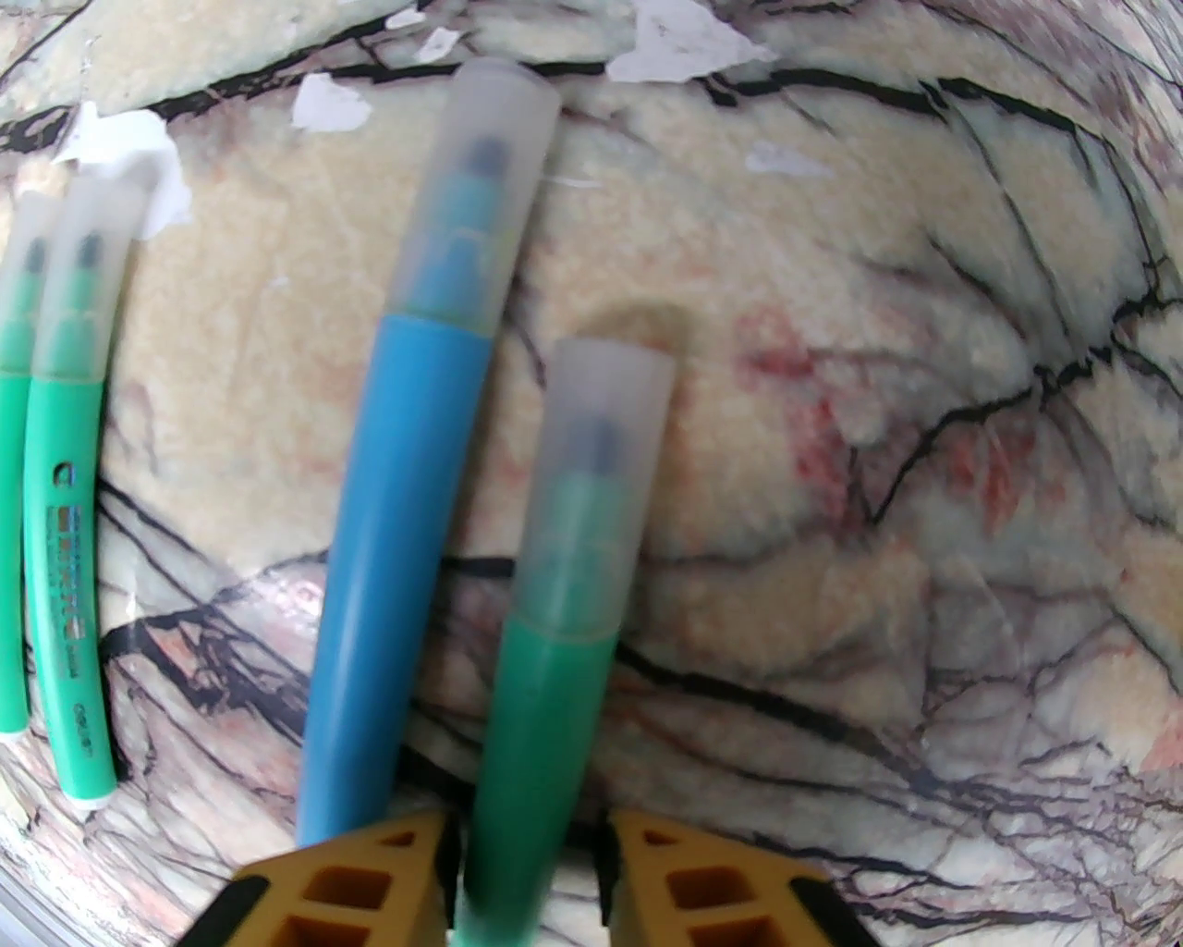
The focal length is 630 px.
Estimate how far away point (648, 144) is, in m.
0.076
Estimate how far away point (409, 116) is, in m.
0.079
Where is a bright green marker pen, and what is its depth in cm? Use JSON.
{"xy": [610, 389], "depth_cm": 7.6}
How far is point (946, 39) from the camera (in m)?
0.065
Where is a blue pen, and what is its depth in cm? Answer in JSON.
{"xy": [449, 288], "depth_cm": 7.4}
